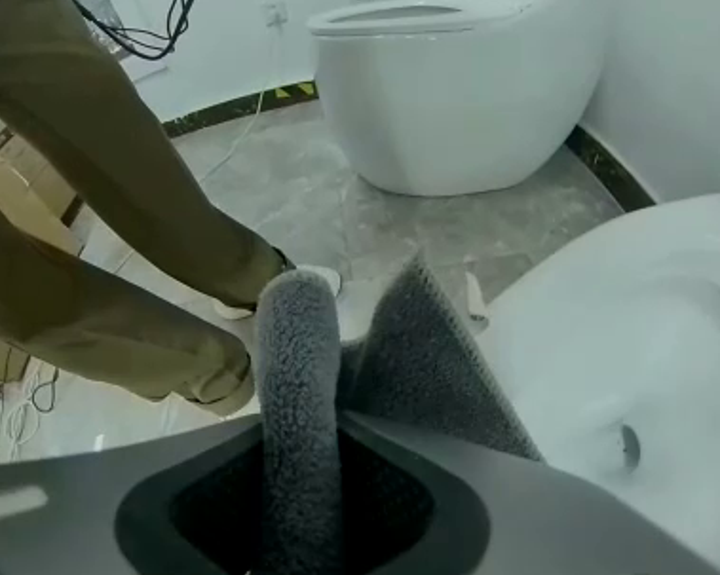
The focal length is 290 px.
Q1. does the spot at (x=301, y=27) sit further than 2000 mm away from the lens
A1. no

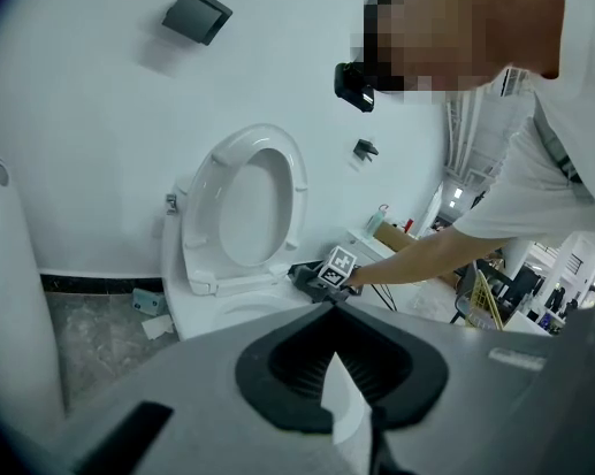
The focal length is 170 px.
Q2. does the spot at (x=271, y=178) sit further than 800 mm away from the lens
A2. no

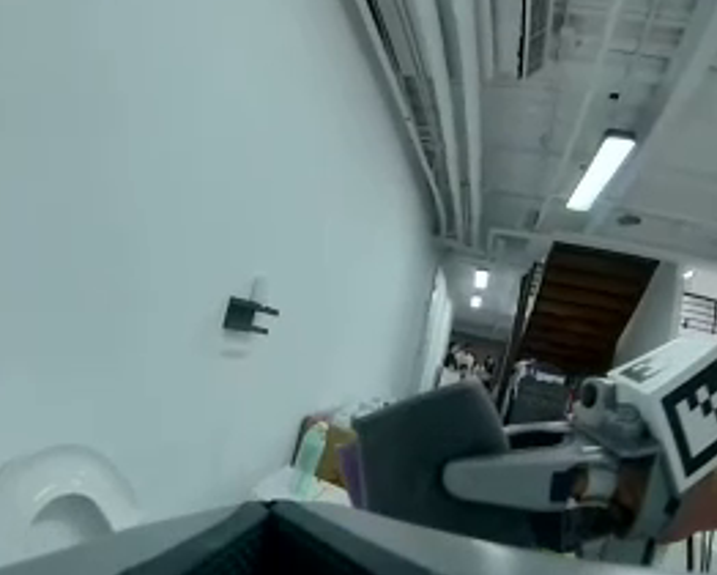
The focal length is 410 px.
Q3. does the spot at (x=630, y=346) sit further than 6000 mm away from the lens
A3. no

